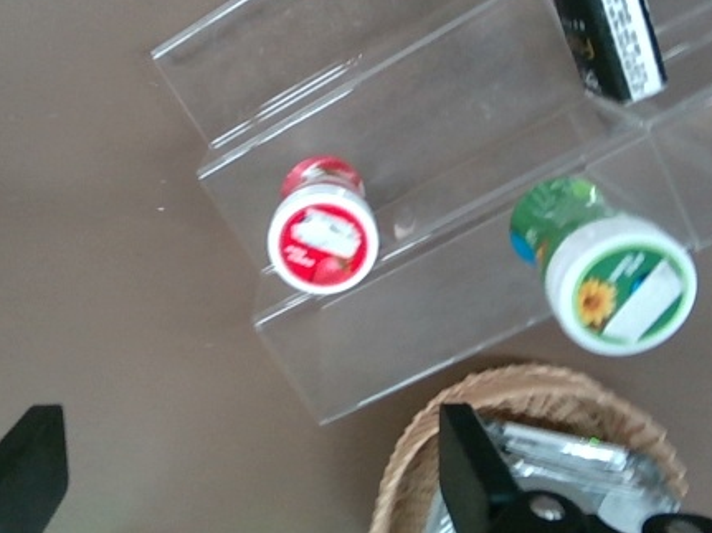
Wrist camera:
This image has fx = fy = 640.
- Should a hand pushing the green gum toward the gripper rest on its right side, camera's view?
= yes
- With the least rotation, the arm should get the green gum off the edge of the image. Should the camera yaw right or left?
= left
